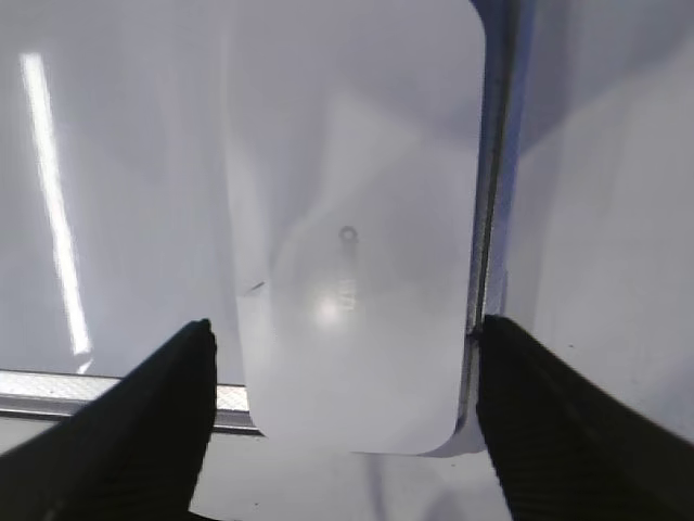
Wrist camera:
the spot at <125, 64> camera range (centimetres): 16.2
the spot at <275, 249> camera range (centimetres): 14.0
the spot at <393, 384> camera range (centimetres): 15.2
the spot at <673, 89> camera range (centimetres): 15.7
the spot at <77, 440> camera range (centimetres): 7.5
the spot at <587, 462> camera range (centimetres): 7.2
